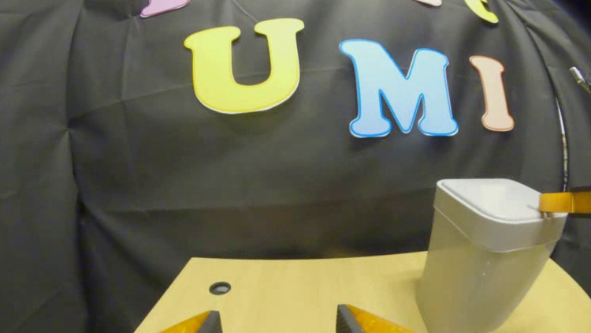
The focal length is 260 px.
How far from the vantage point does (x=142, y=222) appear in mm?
744

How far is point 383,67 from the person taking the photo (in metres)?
0.624

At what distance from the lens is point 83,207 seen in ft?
2.305

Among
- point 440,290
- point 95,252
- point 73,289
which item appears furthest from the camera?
point 95,252

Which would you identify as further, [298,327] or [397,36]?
[397,36]

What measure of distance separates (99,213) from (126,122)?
40.4cm

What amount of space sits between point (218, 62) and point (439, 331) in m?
0.859

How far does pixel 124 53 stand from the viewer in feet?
2.071

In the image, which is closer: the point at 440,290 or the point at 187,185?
the point at 440,290

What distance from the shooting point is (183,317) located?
40.6 cm

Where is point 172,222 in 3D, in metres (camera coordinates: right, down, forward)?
(-0.400, 0.197, 0.732)

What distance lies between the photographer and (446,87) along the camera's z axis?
1.988ft

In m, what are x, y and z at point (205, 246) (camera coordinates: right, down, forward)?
(-0.290, 0.289, 0.737)

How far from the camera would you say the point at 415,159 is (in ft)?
2.108

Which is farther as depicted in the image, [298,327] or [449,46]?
[449,46]

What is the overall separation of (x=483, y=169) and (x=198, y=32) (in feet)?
3.085

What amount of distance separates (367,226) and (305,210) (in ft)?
0.623

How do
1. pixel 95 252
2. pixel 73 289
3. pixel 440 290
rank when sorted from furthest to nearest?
1. pixel 95 252
2. pixel 73 289
3. pixel 440 290

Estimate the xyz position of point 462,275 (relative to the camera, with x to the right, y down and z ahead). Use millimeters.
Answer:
(264, 173, 291)

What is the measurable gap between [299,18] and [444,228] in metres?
0.681

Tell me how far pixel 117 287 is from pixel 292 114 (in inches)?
38.97

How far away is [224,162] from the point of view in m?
0.688

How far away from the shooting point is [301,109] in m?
0.652
